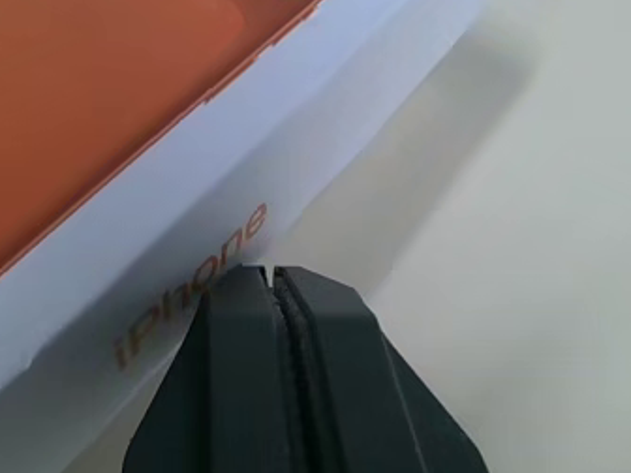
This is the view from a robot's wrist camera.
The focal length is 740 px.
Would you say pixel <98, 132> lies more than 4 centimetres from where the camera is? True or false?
True.
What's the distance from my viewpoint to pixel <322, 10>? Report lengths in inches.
Around 4.3 inches.
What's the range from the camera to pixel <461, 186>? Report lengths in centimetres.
Around 15.2 centimetres.
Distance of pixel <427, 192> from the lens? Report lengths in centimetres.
Around 14.9 centimetres.
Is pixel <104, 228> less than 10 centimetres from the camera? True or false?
True.
